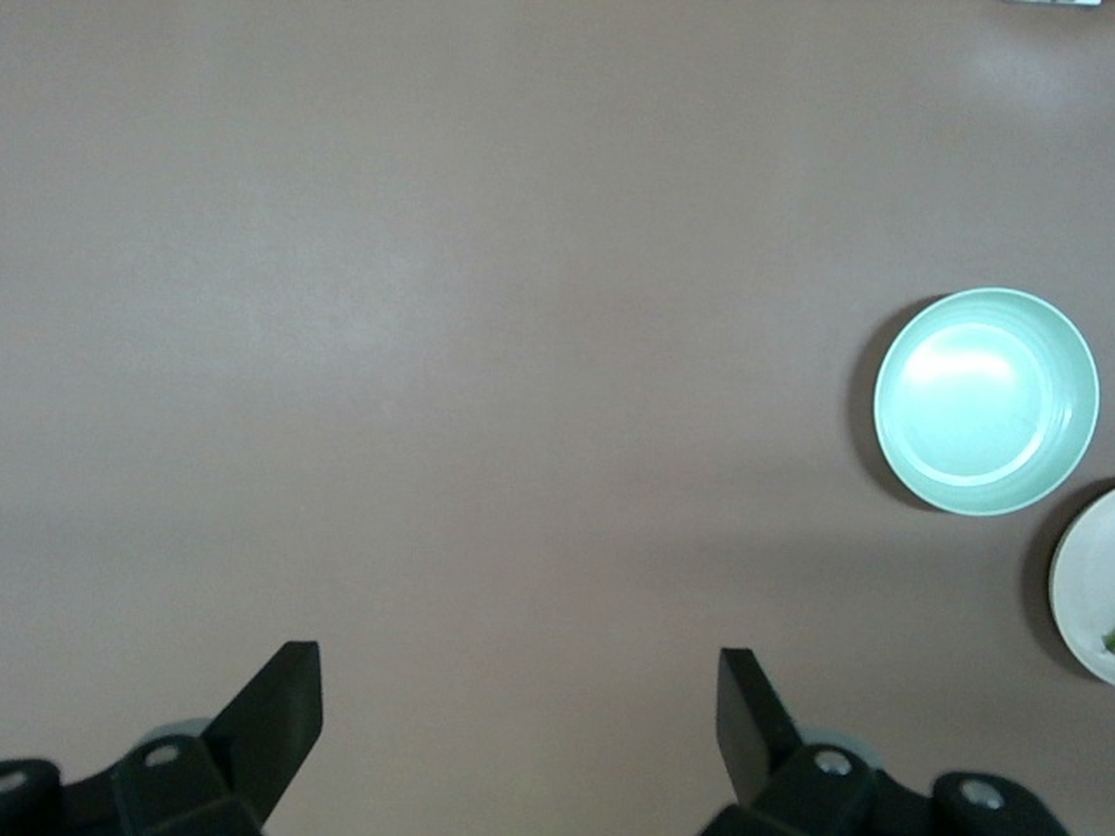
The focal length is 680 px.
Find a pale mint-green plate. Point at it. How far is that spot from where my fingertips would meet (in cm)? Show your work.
Where the fingertips would meet: pixel (520, 680), depth: about 16.4 cm
Pale mint-green plate: pixel (988, 382), depth: about 59.9 cm
Ahead = object depth - fingertip depth = 59.9 - 16.4 = 43.5 cm
Right of the fingertips: about 39.1 cm
Down from the fingertips: about -10.1 cm
Distance = sqrt(ahead^2 + right^2 + down^2) = sqrt(43.5^2 + 39.1^2 + (-10.1)^2) = 59.4 cm
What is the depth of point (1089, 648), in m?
0.612
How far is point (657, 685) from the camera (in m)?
0.623
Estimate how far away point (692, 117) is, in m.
0.585
